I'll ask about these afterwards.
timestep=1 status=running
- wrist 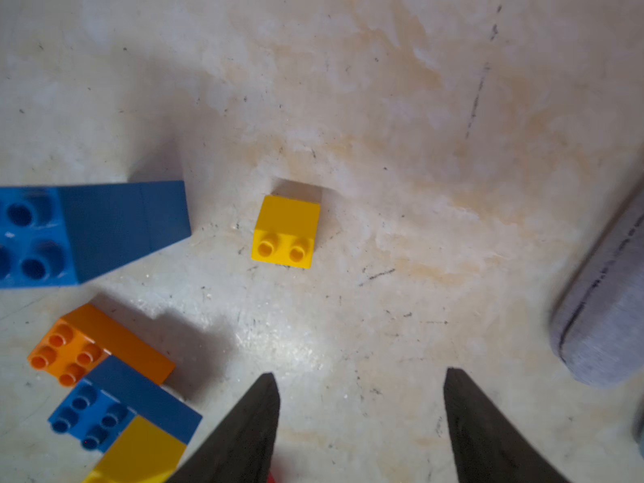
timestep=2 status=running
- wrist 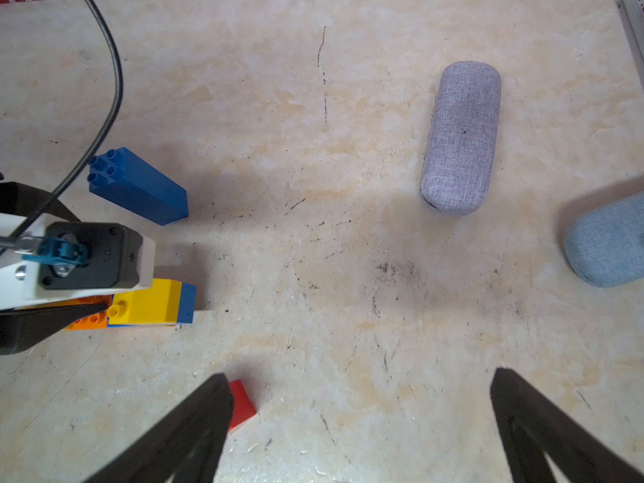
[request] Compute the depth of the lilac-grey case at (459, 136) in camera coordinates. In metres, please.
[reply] 0.257 metres
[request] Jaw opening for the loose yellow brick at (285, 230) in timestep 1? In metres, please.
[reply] 0.032 metres
